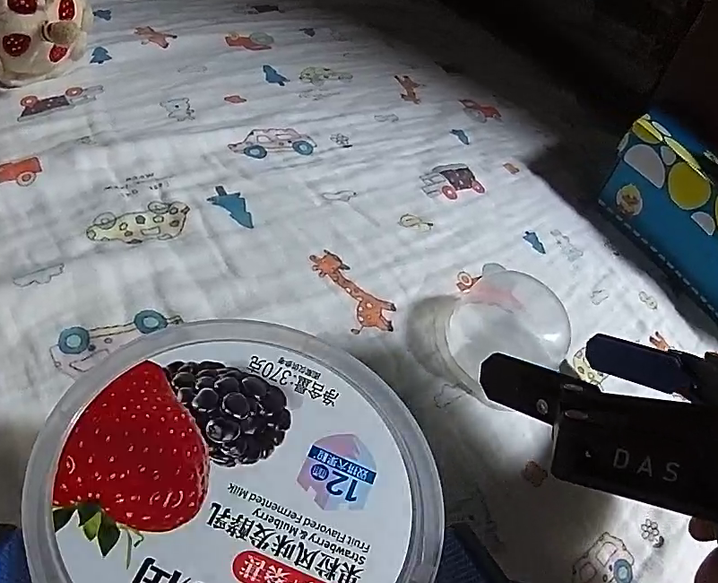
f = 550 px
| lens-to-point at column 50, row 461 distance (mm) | 94 |
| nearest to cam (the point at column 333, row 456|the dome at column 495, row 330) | point at column 333, row 456 |
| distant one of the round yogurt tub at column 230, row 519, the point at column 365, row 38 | point at column 365, row 38 |
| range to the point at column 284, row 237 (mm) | 268 |
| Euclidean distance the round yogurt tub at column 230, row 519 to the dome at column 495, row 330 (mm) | 202 |
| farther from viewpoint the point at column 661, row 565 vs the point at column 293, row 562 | point at column 661, row 565 |
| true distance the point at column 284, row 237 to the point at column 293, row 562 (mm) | 191 |
